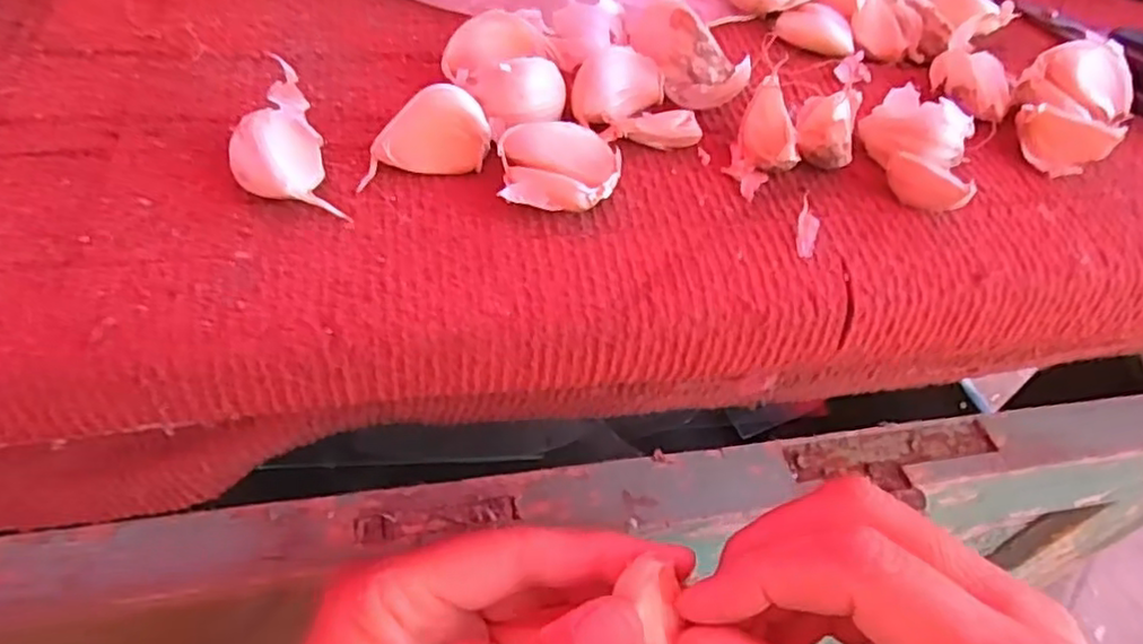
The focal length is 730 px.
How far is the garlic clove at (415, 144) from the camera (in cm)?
19.8
